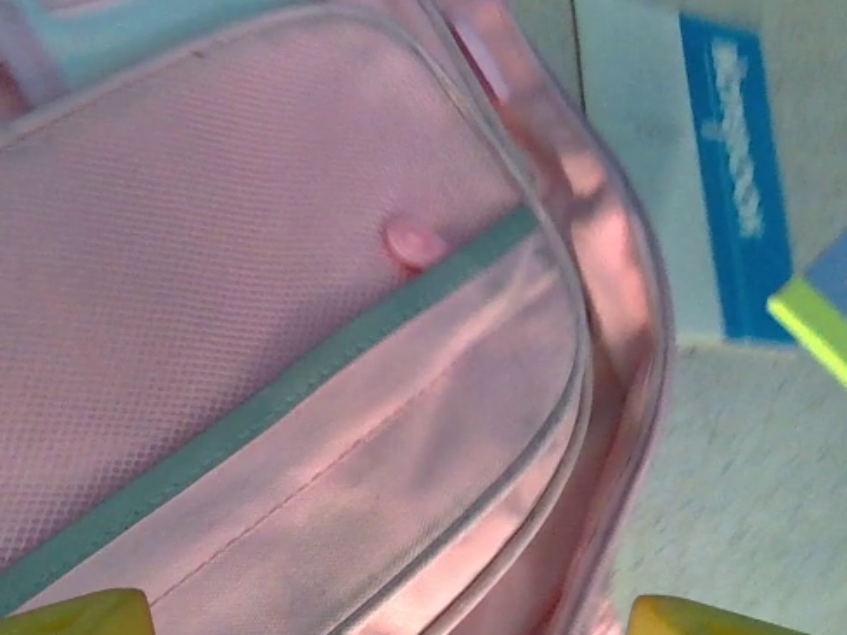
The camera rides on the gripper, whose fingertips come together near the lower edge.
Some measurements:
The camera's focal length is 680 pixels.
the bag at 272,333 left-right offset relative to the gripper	3.0 centimetres left
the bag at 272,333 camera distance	17.4 centimetres
